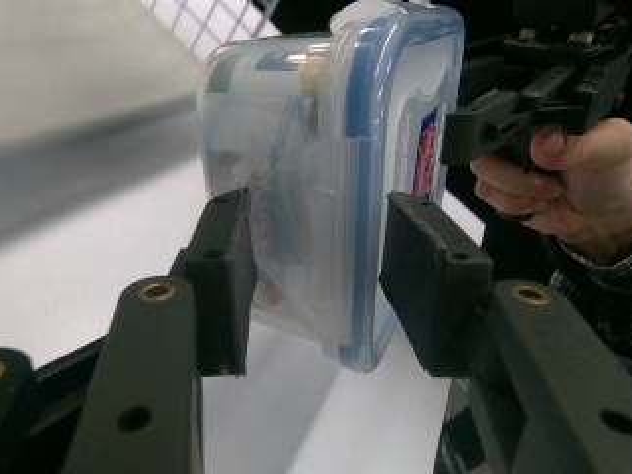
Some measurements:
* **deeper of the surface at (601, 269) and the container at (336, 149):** The surface at (601, 269)
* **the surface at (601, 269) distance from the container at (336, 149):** 27.6 cm
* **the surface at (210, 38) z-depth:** 41.9 cm
